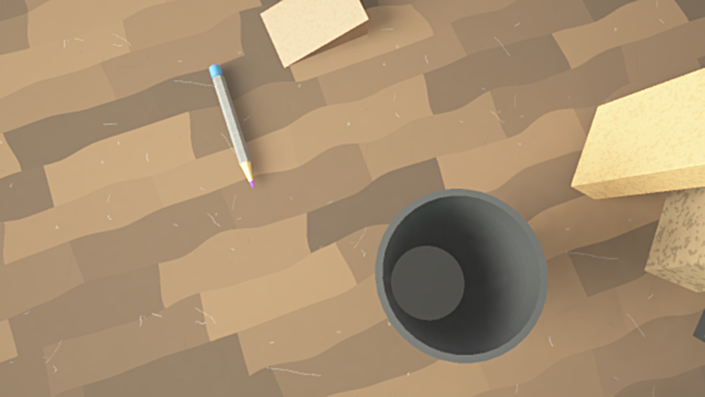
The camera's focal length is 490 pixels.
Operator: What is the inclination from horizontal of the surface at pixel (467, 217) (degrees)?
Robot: 84°
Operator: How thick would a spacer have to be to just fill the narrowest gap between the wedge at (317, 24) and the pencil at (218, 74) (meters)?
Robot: 0.038 m
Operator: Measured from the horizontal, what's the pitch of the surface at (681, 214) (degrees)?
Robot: 90°
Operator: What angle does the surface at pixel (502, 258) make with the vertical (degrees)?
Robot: 6°
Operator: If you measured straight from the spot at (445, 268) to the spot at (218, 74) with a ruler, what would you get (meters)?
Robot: 0.187 m
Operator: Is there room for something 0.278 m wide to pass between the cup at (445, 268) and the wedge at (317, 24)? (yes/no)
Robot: No
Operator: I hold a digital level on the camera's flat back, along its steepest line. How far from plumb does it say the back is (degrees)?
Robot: 78°
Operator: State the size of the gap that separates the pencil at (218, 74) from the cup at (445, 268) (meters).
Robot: 0.094 m
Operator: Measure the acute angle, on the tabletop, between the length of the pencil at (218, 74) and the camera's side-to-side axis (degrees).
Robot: 70°
